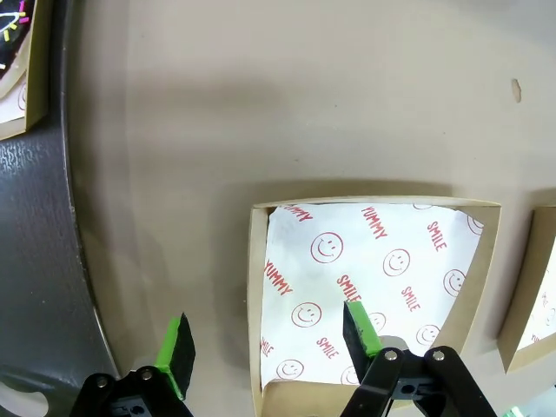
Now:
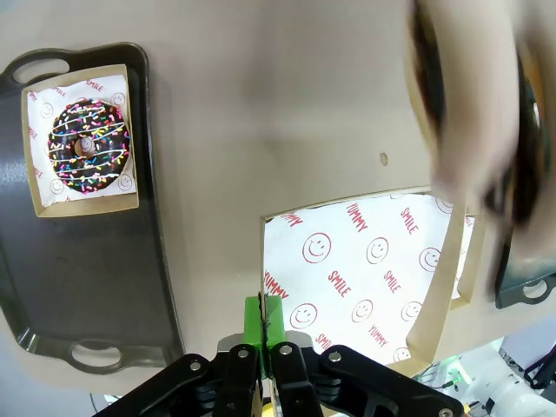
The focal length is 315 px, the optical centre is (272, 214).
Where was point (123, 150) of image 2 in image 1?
[19, 13]
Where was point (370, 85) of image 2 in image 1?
out of view
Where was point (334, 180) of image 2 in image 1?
[447, 113]
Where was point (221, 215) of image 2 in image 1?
[216, 166]
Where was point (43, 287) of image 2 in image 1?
out of view
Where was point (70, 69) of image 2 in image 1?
out of view
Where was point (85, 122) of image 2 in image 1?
out of view
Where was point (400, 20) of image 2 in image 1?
out of view
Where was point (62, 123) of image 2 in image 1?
out of view
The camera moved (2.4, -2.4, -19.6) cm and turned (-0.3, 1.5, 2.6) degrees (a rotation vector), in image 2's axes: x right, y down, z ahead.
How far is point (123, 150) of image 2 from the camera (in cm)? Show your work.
Same point in image 1: (19, 13)
Lens distortion: too large to triangulate
Depth ≈ 27.9 cm
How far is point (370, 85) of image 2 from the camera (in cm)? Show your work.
Same point in image 1: out of view, so can't triangulate
Depth ≈ 32.9 cm
